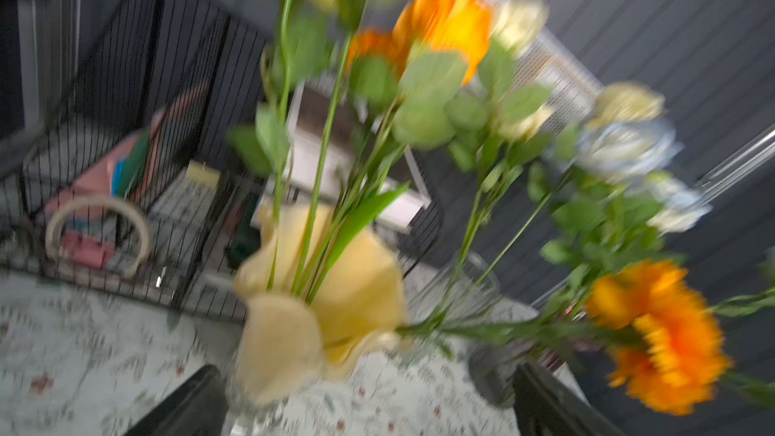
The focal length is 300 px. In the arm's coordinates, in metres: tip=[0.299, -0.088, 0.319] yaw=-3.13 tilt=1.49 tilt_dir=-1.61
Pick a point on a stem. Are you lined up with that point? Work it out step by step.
Stem: at (347, 43)
Spot straight below the gripper: below the image
Gap right in the image ≈ -0.045 m
Gap up in the image ≈ 0.203 m
Image right, in the arm's axes = (cos(yaw), sin(yaw)) = (cos(-3.13), sin(-3.13)) = (-1.000, -0.012)
Image up, in the arm's axes = (-sin(yaw), cos(yaw)) = (0.012, -1.000)
Move = gap right * image right + gap up * image up = -0.045 * (-1.000, -0.012) + 0.203 * (0.012, -1.000) = (0.047, -0.202) m
Target = tip + move = (0.299, -0.088) + (0.047, -0.202) = (0.346, -0.290) m
Distance to move = sqrt(0.047^2 + (-0.202)^2) = 0.207 m
Lined up (within 0.02 m)? 0.207 >= 0.02, so no
